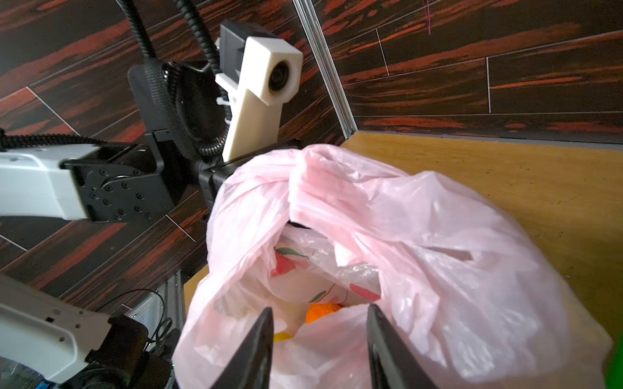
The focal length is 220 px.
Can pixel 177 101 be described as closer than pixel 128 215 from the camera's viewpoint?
Yes

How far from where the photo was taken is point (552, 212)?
12.04 inches

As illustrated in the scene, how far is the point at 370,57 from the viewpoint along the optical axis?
594mm

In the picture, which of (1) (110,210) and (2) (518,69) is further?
(2) (518,69)

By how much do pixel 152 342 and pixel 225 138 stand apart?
20.23 inches

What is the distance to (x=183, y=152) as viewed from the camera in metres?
0.193

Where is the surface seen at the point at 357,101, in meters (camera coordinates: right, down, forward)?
(0.134, -0.289, 0.749)

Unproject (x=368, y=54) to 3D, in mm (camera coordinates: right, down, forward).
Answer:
(137, -350, 592)

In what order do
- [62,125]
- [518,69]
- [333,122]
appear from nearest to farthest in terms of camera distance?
[518,69], [62,125], [333,122]

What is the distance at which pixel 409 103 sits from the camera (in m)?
0.591

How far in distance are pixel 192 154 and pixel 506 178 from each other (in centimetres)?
47.6

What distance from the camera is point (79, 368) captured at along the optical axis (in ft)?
0.902

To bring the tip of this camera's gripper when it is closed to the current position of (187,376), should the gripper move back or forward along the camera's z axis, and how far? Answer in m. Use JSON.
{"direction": "forward", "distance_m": 0.021}

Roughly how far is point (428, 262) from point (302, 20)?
78.8 cm

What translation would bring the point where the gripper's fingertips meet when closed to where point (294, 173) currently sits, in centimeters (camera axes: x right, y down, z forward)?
(-1.1, -6.0, 2.2)

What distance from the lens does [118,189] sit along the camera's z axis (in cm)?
19.3

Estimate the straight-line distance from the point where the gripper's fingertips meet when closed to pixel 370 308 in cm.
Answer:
2.4

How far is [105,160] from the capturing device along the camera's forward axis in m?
0.200

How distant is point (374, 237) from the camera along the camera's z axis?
0.291 ft

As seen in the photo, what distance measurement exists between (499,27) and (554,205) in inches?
11.10

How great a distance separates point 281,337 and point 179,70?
0.637 ft

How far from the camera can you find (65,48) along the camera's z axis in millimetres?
435

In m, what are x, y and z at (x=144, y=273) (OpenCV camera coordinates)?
(-0.483, 0.214, 0.603)

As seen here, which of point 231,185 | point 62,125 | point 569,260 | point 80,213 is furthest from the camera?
point 62,125

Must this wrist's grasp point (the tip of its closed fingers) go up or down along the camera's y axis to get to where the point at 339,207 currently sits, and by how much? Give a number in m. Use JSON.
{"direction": "up", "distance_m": 0.044}

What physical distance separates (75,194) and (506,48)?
2.004 ft

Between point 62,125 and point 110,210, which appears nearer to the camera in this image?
point 110,210
